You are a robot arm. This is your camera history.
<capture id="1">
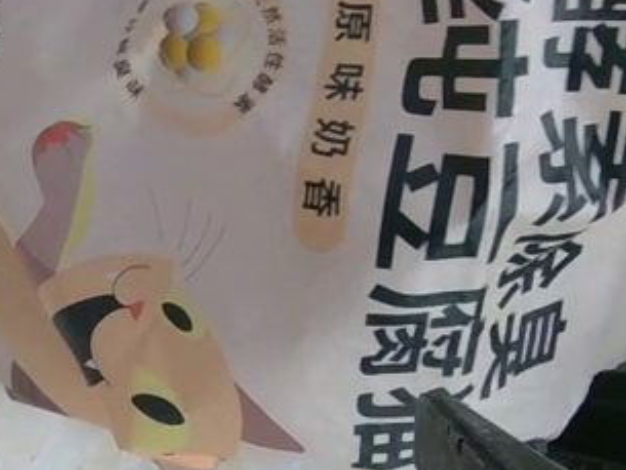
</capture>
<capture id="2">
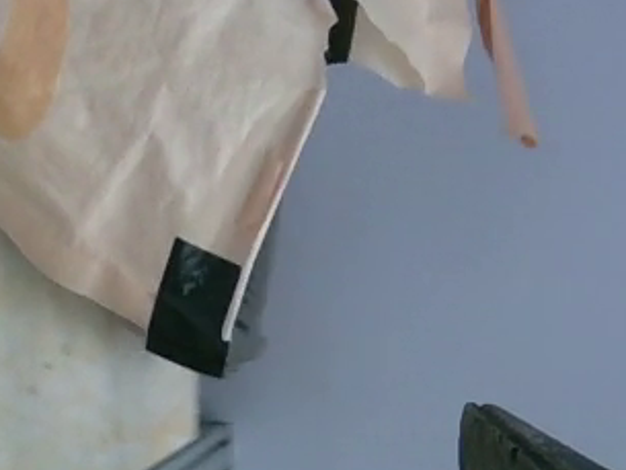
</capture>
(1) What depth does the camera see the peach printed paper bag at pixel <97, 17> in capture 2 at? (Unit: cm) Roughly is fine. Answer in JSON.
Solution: {"result_cm": 17}
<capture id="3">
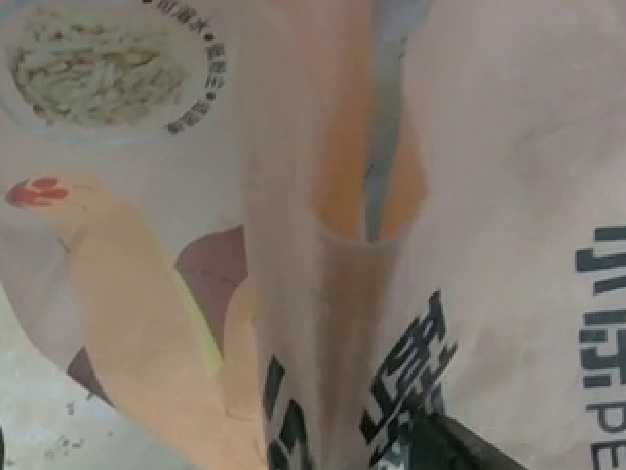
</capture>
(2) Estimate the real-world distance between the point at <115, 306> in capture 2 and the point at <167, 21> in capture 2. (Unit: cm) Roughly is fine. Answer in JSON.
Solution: {"result_cm": 6}
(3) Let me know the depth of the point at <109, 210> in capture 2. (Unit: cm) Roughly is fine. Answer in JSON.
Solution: {"result_cm": 18}
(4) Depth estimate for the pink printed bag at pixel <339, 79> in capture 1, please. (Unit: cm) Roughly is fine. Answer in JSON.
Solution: {"result_cm": 17}
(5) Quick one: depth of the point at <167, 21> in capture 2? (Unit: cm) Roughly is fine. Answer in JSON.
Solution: {"result_cm": 18}
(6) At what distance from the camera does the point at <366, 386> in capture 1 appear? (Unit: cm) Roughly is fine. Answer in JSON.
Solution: {"result_cm": 18}
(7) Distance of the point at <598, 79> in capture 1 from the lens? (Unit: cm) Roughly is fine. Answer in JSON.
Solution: {"result_cm": 17}
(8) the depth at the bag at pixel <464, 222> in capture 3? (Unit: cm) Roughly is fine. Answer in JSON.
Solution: {"result_cm": 14}
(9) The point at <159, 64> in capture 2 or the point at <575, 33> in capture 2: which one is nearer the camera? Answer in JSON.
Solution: {"result": "point at <159, 64> in capture 2"}
